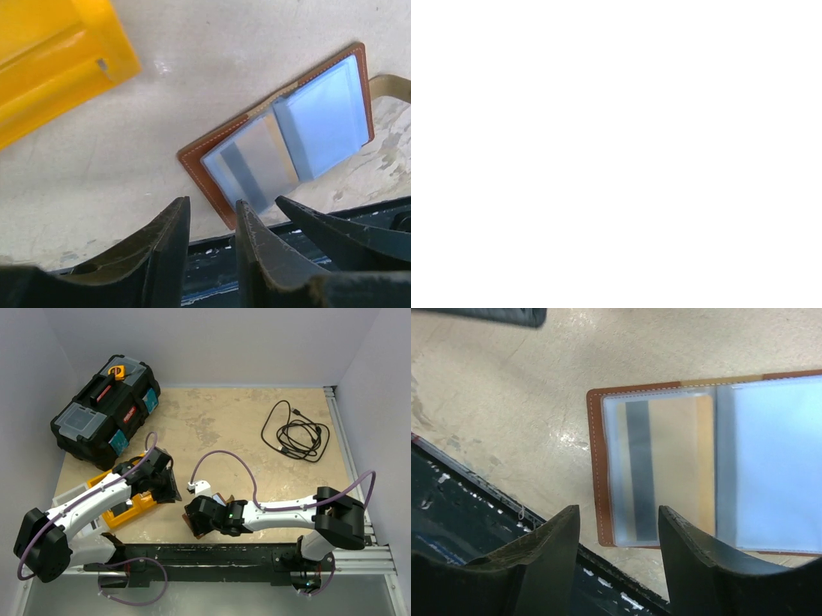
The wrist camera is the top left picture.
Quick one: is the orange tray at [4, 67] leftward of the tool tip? yes
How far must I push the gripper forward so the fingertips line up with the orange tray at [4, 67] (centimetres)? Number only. 5.2
